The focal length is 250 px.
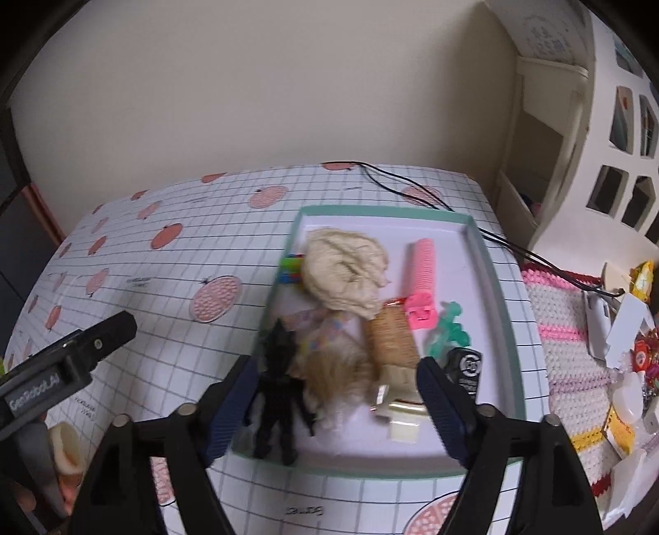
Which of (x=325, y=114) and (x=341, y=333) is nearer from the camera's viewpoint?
(x=341, y=333)

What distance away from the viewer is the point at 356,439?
0.179 m

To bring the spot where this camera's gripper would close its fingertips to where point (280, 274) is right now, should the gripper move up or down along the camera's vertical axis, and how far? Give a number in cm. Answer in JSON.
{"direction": "up", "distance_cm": 5.3}

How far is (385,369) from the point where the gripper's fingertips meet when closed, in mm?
64

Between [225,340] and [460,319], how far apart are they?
244mm

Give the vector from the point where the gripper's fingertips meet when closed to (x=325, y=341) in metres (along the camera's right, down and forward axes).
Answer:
(-0.008, 0.004, 0.072)

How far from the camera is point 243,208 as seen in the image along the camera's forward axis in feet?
1.296

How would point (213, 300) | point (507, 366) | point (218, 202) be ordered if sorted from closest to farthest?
point (507, 366) < point (213, 300) < point (218, 202)

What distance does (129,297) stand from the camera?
297 millimetres

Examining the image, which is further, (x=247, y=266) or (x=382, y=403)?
(x=247, y=266)

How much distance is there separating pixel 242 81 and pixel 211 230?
0.336m

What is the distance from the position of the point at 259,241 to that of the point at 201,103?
0.415m

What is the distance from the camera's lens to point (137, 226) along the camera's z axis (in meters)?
0.425

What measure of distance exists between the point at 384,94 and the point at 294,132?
20.4 centimetres

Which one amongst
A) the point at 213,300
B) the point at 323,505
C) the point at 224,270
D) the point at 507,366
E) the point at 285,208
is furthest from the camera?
the point at 285,208

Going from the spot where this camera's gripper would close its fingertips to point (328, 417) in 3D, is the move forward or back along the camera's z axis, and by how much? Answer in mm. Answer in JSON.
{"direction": "forward", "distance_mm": 38}

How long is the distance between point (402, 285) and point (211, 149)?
54.9 cm

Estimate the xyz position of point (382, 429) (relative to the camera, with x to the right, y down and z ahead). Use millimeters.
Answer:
(39, 114, 182)

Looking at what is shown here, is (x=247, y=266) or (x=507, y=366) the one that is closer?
(x=507, y=366)

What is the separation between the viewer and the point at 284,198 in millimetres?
400

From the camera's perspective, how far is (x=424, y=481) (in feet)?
0.494

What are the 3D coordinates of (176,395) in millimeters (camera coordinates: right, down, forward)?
(-162, 108, 208)

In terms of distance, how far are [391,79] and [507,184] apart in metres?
0.310

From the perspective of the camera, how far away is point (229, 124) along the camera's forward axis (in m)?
0.443

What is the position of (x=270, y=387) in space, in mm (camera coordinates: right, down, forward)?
(-45, 70, 169)

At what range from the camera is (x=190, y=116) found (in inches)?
16.62

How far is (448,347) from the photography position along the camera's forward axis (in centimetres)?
20.9
